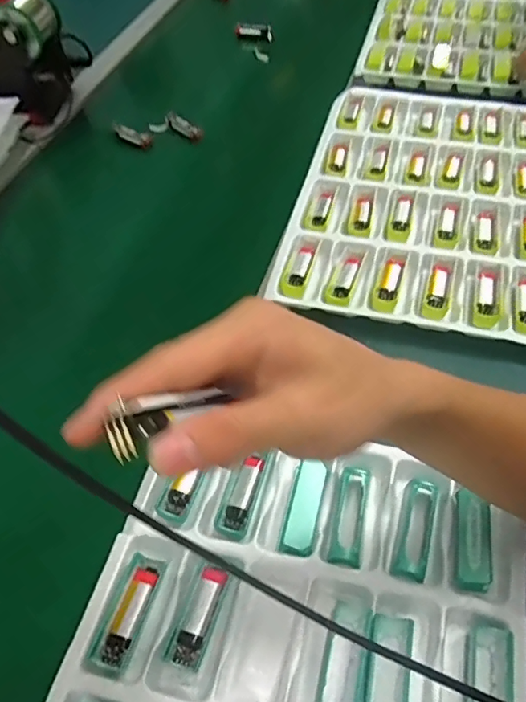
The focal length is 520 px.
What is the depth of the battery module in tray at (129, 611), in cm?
39.5
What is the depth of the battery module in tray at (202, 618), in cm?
39.6
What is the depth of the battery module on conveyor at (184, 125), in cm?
78.2
